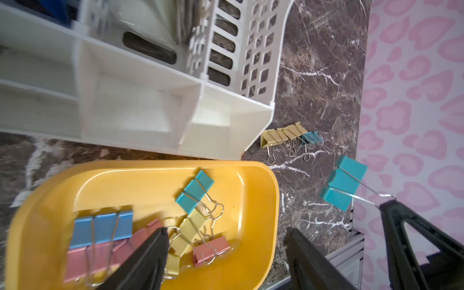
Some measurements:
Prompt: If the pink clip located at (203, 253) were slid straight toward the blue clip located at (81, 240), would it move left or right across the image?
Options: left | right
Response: left

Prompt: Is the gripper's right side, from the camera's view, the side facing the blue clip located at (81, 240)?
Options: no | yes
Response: no

